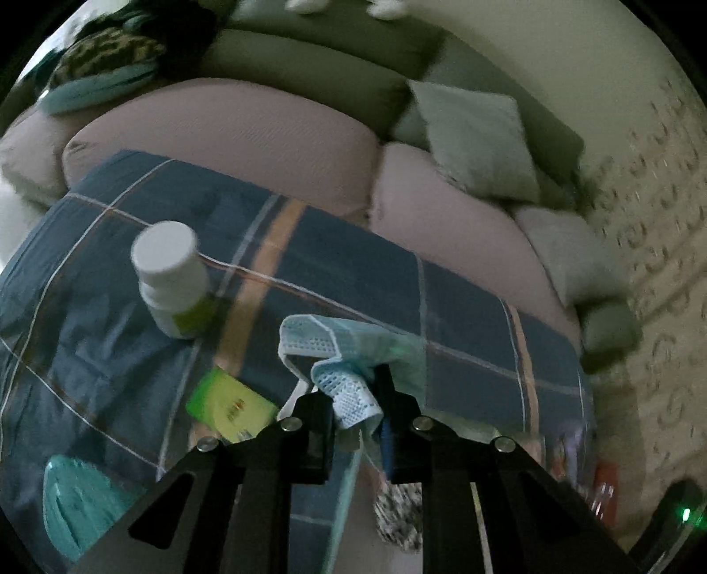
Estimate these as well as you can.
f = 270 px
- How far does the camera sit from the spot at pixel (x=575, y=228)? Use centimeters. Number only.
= 64.7
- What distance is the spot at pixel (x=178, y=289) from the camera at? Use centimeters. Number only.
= 16.6
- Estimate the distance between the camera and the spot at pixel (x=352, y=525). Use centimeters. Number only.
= 18.4
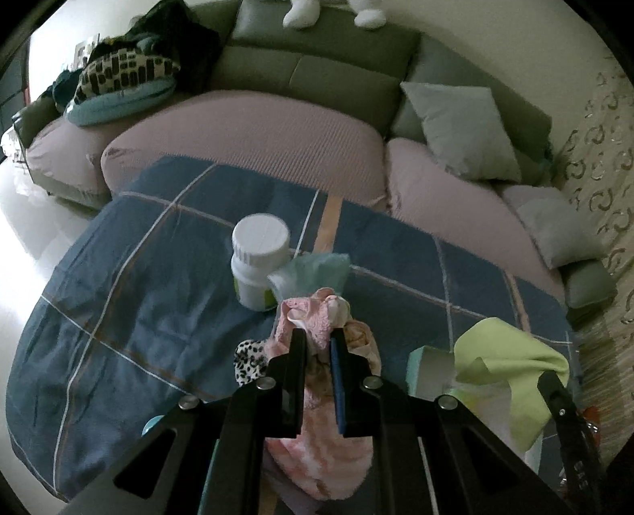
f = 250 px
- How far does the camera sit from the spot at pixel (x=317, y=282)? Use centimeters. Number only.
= 22.8
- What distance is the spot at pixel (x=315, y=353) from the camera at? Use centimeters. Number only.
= 11.1
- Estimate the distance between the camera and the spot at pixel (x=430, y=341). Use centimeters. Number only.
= 29.0
